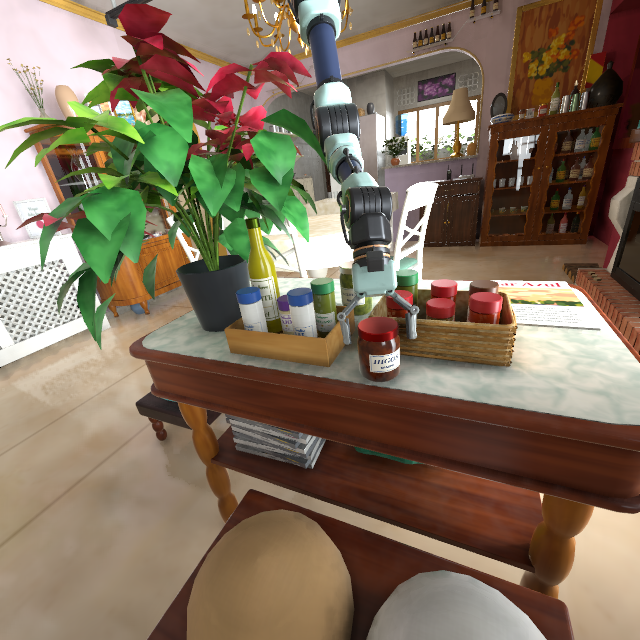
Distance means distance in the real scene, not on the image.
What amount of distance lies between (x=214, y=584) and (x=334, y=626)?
181 millimetres

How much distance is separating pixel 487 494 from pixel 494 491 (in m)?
0.021

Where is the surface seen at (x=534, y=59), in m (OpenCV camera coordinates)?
(2.480, -3.012, 3.594)

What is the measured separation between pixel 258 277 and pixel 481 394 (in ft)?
1.567

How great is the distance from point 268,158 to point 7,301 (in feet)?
9.497

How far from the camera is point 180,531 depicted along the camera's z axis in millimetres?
1115

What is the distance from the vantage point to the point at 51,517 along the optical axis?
122.6 centimetres

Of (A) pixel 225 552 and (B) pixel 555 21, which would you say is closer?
(A) pixel 225 552

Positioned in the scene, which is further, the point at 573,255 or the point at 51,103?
the point at 573,255

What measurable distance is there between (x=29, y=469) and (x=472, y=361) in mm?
1991

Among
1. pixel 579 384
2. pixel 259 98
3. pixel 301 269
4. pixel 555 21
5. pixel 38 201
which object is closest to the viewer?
pixel 579 384

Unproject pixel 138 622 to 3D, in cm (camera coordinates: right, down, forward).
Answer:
(-51.9, 86.4, 88.8)

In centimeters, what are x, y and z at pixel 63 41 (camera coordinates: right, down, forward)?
(-226.8, -246.3, 274.9)

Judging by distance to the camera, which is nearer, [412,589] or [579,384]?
[412,589]

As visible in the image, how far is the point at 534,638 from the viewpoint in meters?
0.378

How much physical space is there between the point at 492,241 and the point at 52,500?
15.616 ft

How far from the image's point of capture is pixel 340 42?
4.242 meters

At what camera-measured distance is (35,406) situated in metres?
1.949

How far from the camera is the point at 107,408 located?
6.042 feet

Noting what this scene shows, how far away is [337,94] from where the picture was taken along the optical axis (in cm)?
69.2

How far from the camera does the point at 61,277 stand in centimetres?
275.0

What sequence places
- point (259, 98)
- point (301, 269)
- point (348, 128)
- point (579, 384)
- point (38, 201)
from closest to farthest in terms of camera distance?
1. point (579, 384)
2. point (348, 128)
3. point (301, 269)
4. point (38, 201)
5. point (259, 98)

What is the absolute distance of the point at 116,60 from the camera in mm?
507
